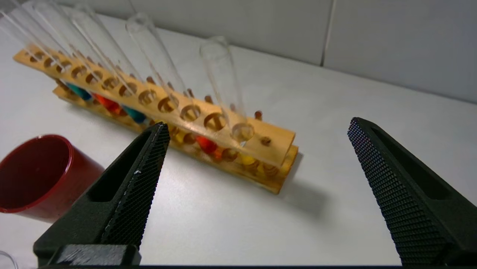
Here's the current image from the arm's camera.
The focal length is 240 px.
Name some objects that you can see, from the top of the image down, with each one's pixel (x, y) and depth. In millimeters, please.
- clear glass test tube: [84, 18], 183 mm
- clear glass test tube: [140, 28], 163 mm
- wooden test tube rack: [266, 160], 210 mm
- red cup: [41, 178], 273 mm

